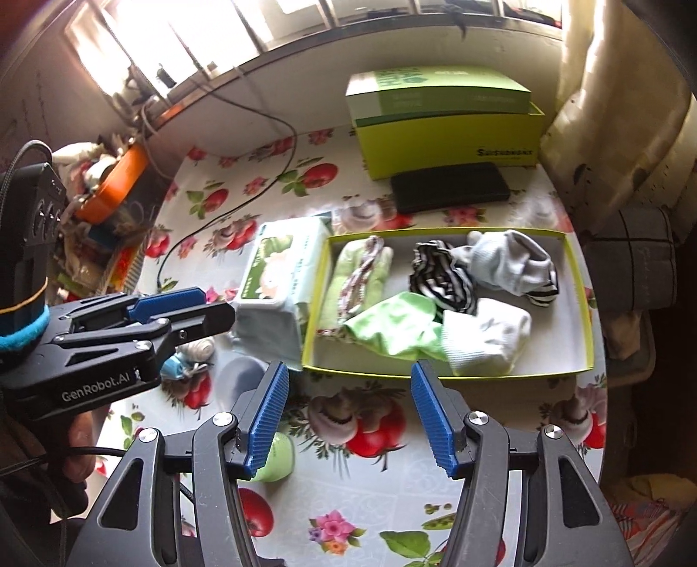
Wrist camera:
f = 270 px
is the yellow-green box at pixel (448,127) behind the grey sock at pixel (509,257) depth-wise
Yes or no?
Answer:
yes
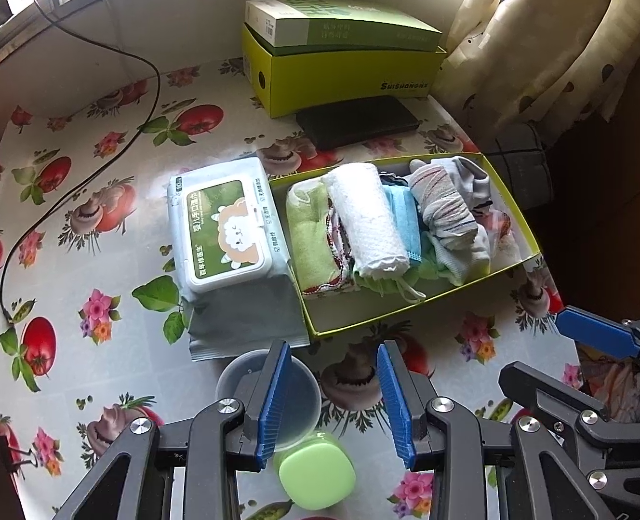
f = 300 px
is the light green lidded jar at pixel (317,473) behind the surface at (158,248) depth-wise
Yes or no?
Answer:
no
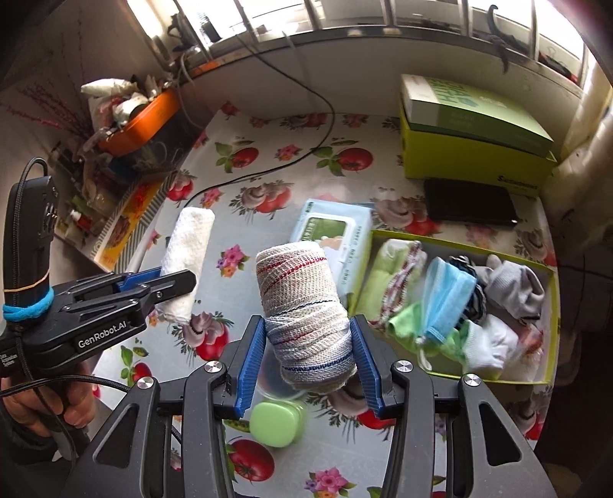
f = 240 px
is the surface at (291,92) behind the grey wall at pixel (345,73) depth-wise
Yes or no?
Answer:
yes
